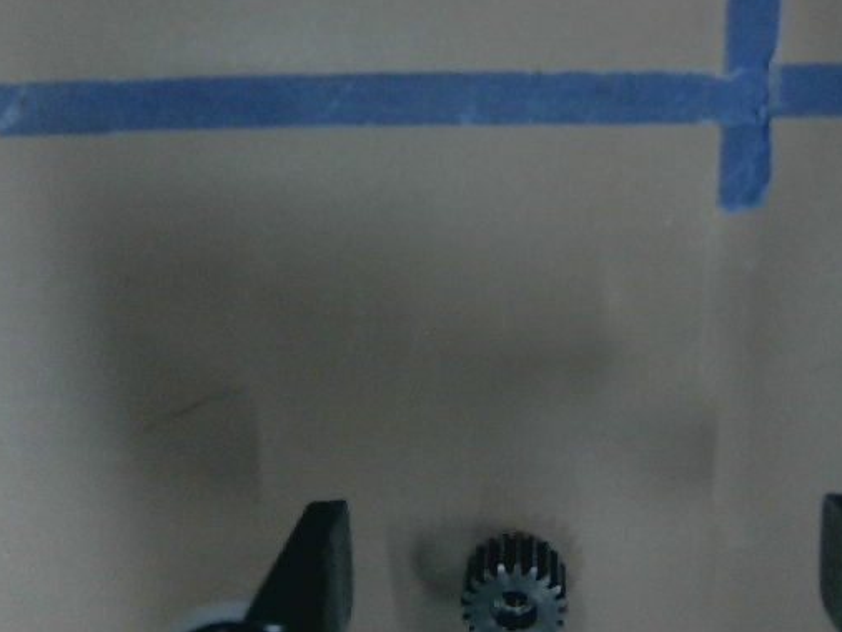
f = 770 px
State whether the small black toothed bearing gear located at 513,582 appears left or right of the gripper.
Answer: Left.
